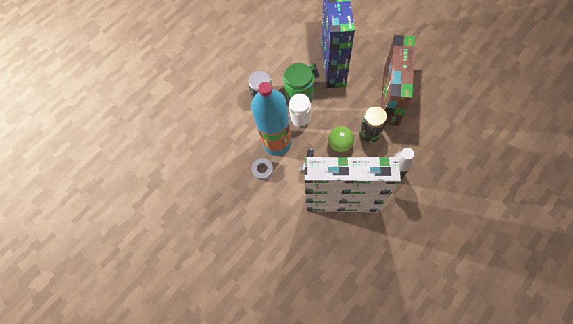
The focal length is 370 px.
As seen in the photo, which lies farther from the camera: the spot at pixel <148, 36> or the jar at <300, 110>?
The more distant is the spot at pixel <148, 36>.
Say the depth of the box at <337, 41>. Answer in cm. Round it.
Roughly 97 centimetres from the viewpoint.
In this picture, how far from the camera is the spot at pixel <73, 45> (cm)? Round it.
The camera is 132 centimetres from the spot at pixel <73, 45>.
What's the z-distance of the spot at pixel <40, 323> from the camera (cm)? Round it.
I'd say 99 centimetres.
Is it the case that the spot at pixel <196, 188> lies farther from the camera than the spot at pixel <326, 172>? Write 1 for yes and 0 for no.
1
